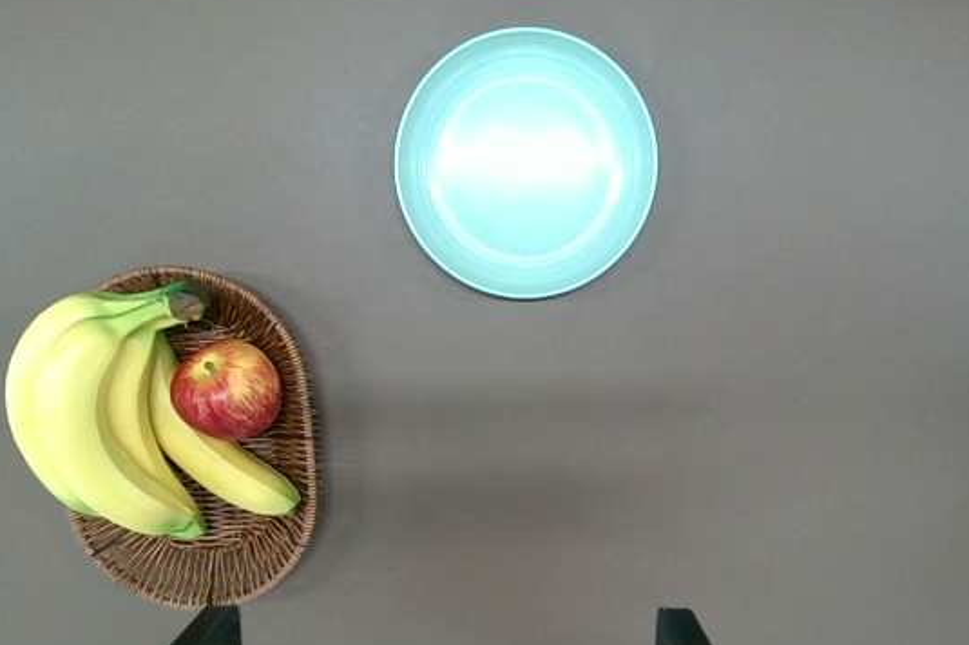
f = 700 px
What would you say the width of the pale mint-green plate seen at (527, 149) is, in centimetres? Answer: 19.7 cm
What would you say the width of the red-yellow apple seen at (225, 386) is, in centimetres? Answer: 7.8 cm
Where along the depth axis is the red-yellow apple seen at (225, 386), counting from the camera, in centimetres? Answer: 50.2 cm
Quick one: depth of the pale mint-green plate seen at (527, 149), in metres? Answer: 0.539 m
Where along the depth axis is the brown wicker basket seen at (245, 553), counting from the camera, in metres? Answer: 0.581 m
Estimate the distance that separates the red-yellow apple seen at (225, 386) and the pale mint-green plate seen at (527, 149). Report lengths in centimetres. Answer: 28.6 cm
